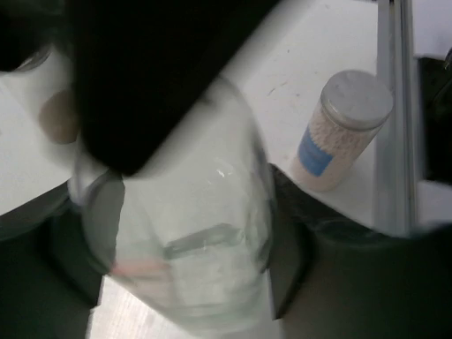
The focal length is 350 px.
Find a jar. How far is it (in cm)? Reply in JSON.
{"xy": [354, 105], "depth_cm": 29.0}
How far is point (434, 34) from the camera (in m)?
0.53
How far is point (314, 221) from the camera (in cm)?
8.2
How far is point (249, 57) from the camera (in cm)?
51.8
